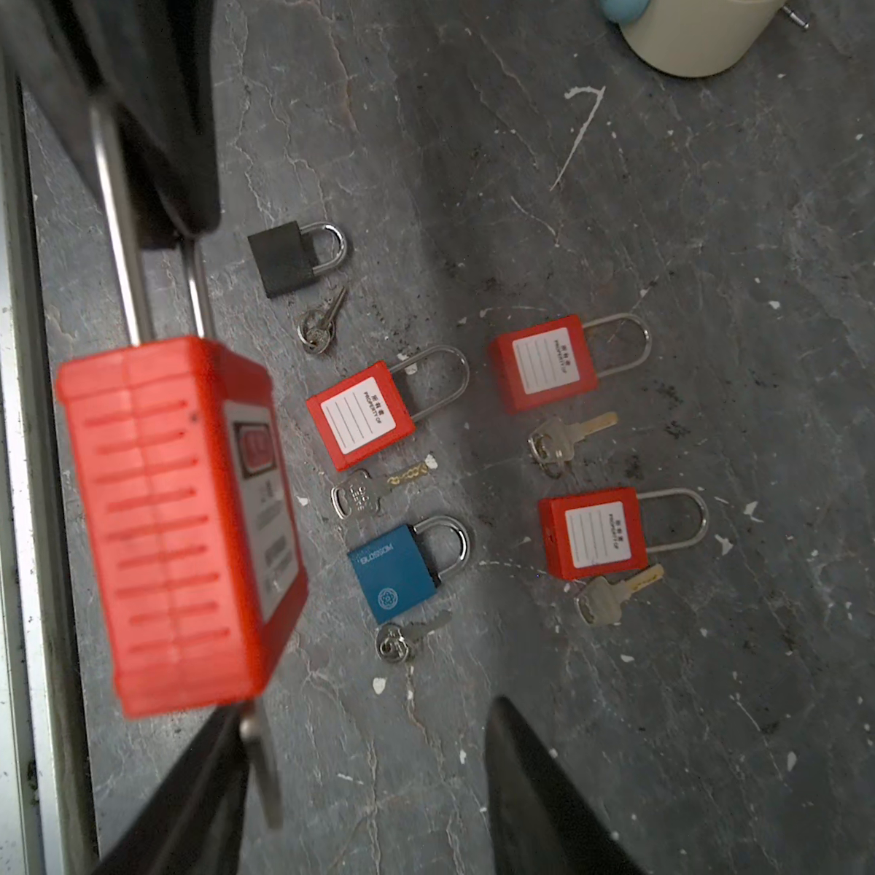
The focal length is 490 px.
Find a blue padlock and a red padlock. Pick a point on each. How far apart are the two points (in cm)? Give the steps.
Blue padlock: pixel (397, 581), depth ≈ 24.9 cm
Red padlock: pixel (543, 362), depth ≈ 25.6 cm
Gap in the image plane ≈ 12.9 cm
Depth gap = 25.6 - 24.9 = 0.7 cm
Straight-line distance = √(gap in the image plane² + depth gap²) = √(12.9² + 0.7²) = 12.9 cm
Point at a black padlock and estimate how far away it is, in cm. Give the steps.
Location: (286, 265)
Opposite edges: (256, 268), (346, 237)
Size in pixels = √((346 - 256)² + (268 - 237)²) = 95 px
True size ≈ 5.3 cm
Depth = focal length × true size / size in pixels = 490 × 5.3 / 95 = 27.3 cm
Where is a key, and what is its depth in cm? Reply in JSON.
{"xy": [601, 599], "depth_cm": 26.5}
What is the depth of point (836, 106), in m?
0.297
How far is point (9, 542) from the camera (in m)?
0.261
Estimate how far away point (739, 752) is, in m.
0.265
